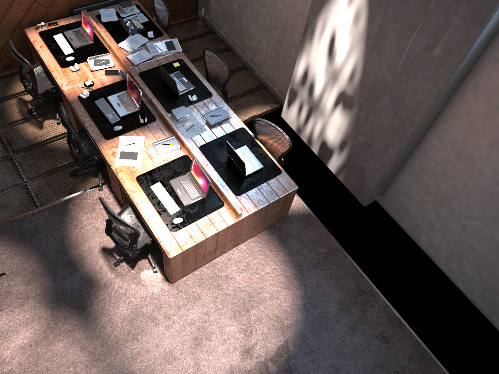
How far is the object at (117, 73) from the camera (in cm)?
576.0
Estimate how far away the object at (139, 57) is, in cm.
602.3
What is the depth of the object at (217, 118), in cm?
558.8
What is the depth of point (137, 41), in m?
6.19
